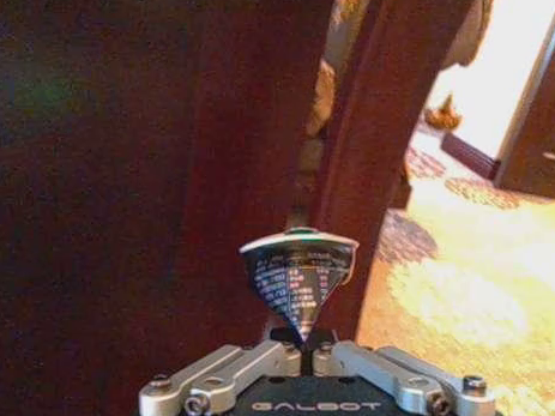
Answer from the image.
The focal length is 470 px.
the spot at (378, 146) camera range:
405mm
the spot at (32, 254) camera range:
703mm
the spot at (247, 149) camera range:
750mm
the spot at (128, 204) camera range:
740mm
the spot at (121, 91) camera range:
665mm
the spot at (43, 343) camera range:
641mm
